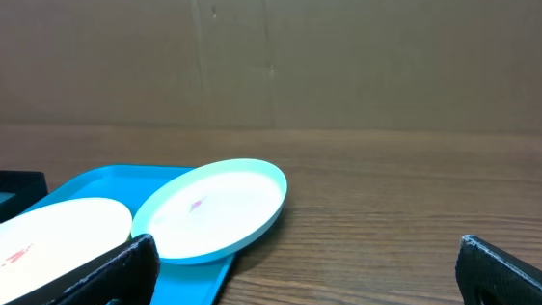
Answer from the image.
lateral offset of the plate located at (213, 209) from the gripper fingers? left 4.7 inches
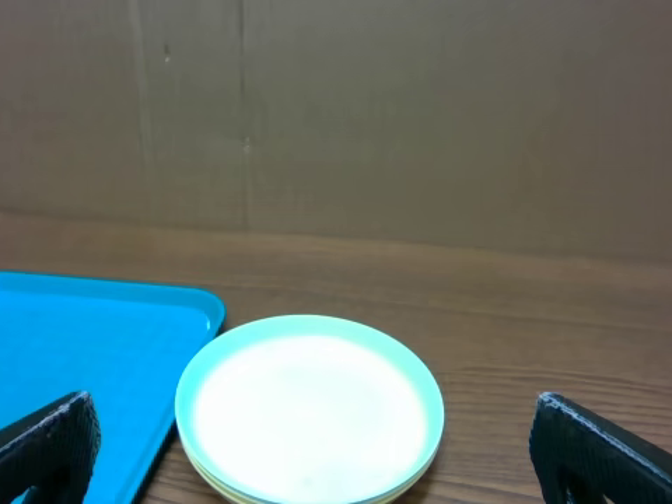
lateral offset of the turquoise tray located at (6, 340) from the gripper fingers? left 10.8 inches
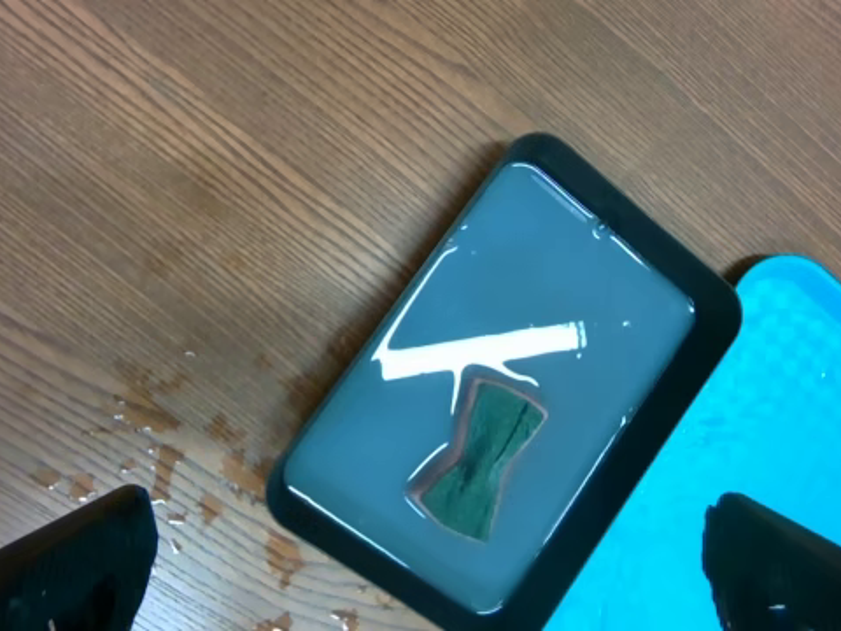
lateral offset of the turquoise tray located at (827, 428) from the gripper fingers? right 11.4 inches
